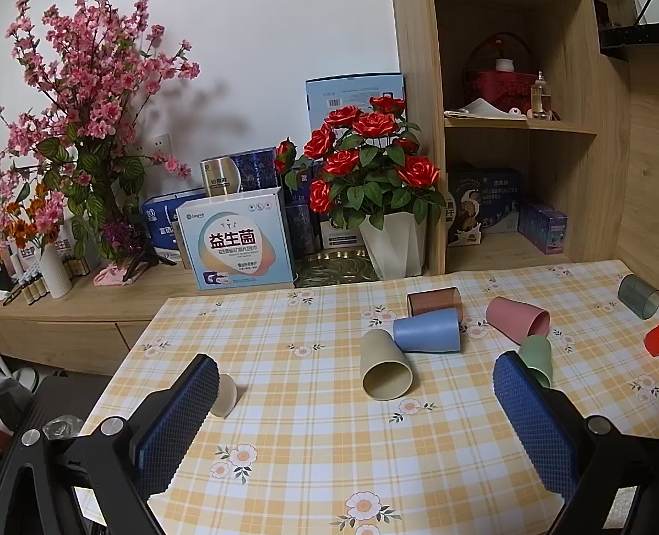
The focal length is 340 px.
**At which pixel can you see a beige cup, and how far away, in centimetres?**
(386, 372), 49 centimeters

**Find a green cup. Give the pixel, then the depth in centimetres.**
(538, 358), 39 centimeters

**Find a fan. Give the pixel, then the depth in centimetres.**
I can't find the fan in this picture.

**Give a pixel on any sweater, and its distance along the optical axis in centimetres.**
I can't tell, because I don't see any sweater.

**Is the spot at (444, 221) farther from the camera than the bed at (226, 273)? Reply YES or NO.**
I don't see a bed.

